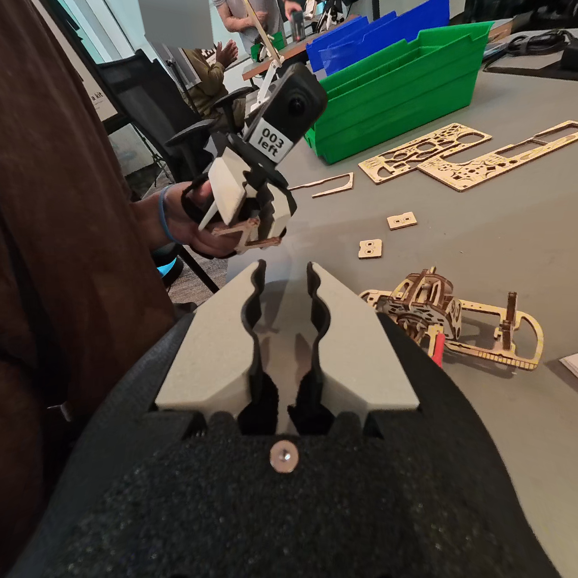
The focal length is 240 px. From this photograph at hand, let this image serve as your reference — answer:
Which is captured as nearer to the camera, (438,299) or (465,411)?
(465,411)

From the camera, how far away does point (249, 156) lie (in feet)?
0.726

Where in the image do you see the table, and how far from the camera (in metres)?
(500, 219), 0.249 metres

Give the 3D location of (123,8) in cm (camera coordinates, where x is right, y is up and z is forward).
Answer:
(-241.5, 409.0, 353.3)

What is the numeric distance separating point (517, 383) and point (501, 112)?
1.457ft

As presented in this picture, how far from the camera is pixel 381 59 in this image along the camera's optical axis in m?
0.523

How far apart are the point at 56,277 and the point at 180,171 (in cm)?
121.4

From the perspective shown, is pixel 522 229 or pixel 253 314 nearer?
pixel 253 314

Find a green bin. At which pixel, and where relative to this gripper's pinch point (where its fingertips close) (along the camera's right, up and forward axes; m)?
(400,90), offset (0.184, 0.310, 0.245)

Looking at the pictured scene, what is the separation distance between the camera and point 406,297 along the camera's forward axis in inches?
6.63

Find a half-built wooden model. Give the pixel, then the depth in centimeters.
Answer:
[419, 309], 16.4 centimeters

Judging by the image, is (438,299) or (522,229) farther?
(522,229)

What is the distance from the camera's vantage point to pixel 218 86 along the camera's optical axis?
1682 millimetres

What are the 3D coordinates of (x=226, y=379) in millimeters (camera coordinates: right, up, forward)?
(-18, -26, 69)

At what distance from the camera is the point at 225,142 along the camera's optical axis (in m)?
0.213

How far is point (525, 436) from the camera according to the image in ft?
0.464

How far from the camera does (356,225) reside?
1.069 feet

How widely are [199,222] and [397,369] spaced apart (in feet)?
0.646

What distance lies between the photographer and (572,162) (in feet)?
0.868

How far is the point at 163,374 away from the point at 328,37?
1539 mm
